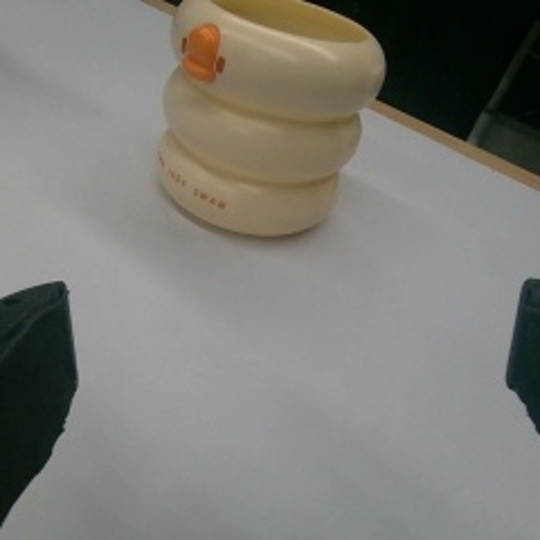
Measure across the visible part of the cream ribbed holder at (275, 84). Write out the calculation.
True size ≈ 9.3 cm
Edges: (165, 104), (357, 127)
Size in the image = √((357 - 165)² + (127 - 104)²) = 193 px
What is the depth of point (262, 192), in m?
0.236
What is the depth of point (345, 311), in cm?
23.0
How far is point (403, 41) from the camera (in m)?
1.547
